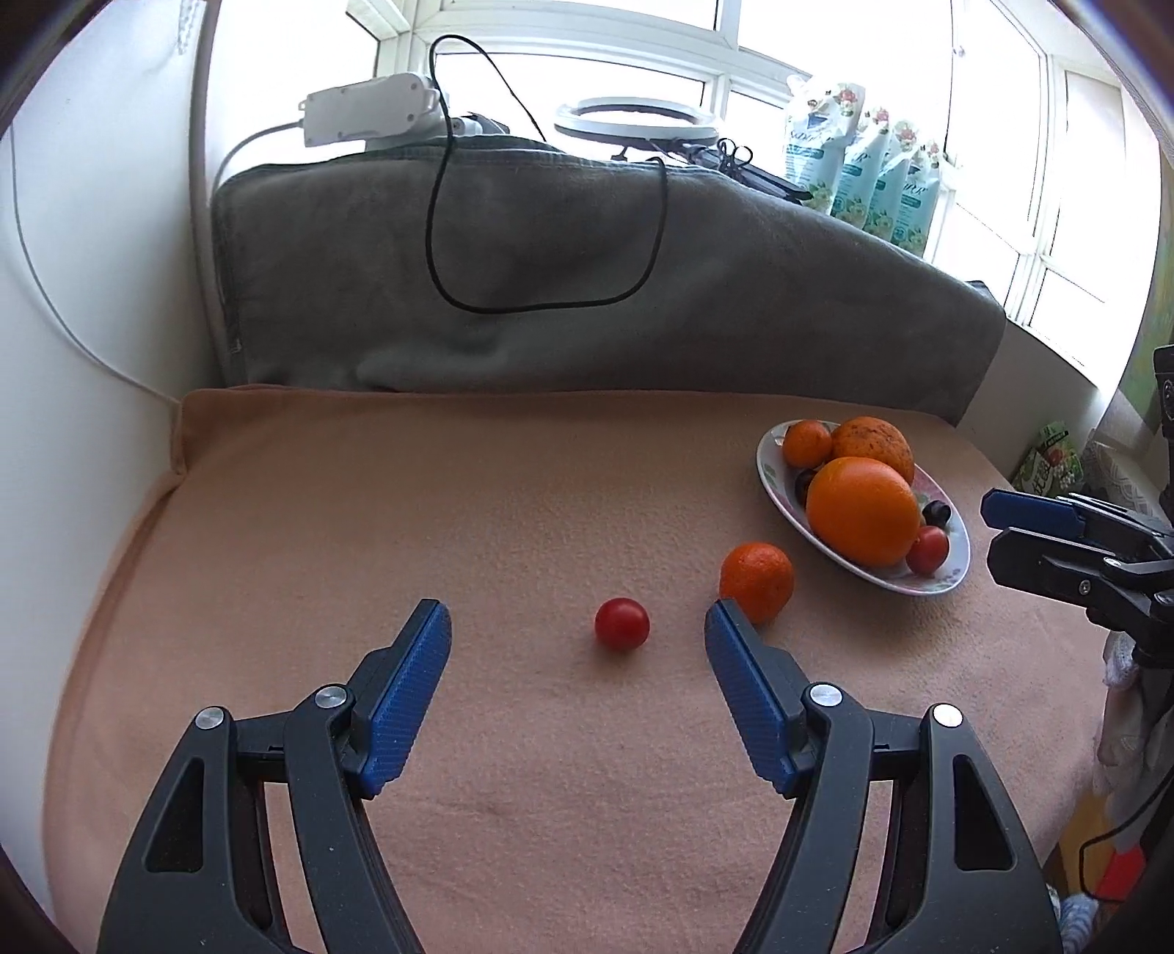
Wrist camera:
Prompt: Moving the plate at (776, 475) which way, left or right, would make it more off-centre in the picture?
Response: Right.

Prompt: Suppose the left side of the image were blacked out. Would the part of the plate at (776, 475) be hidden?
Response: No.

